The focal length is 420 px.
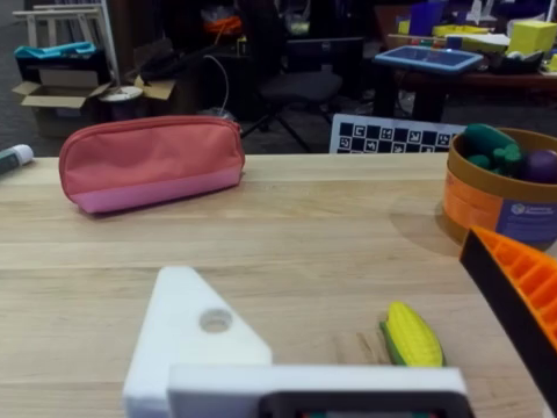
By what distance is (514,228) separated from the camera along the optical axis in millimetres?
427

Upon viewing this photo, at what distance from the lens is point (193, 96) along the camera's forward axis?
127.50 inches

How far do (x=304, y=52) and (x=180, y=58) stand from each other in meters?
0.93

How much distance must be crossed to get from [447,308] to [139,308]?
290mm

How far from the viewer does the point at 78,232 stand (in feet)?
1.63

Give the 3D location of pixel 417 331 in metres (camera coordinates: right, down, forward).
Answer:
(0.110, 0.097, 0.337)

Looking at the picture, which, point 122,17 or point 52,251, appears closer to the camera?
point 52,251

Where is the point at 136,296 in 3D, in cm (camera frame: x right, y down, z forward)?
(-13.9, 8.5, 40.8)

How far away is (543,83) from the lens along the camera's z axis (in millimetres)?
1396

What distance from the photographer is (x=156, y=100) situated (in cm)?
302.8

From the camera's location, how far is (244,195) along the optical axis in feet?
1.88

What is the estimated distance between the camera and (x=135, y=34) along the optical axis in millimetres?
3420

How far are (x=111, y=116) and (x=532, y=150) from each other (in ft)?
9.85

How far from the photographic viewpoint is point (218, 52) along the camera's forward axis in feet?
10.11

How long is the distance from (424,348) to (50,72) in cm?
342.8

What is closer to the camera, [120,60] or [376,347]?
[376,347]

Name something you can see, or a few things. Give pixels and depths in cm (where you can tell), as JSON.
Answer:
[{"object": "yellow-green vegetable", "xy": [411, 334], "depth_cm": 33.5}, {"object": "bucket", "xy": [515, 191], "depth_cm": 40.5}, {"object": "holder", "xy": [192, 337]}]
